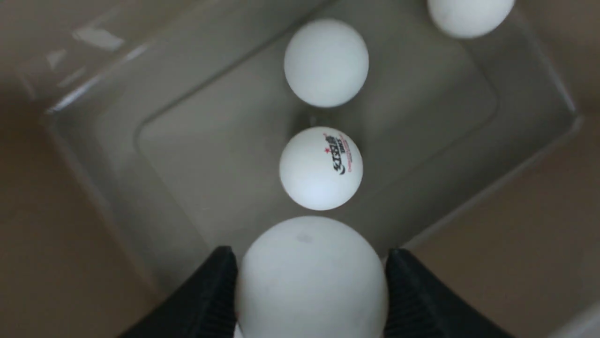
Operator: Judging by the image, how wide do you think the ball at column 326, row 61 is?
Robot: 3.9 centimeters
